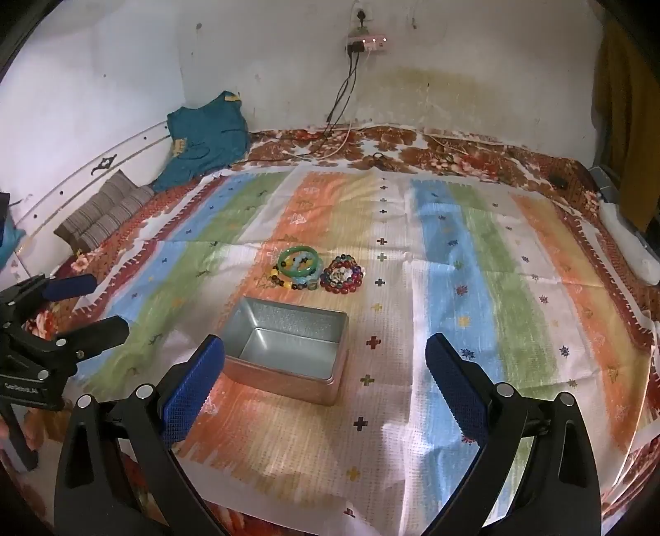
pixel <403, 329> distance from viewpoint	0.325 m
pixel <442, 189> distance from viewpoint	0.643 m
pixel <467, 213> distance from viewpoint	0.547 m
